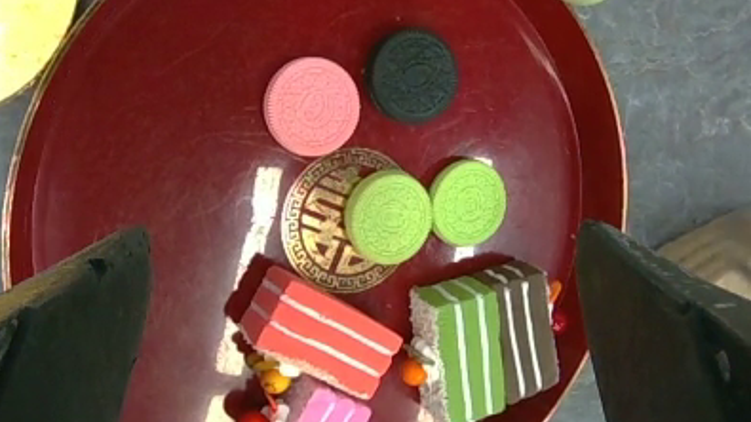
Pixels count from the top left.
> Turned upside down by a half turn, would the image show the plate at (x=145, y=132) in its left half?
no
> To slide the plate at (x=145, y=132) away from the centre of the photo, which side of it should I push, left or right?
right
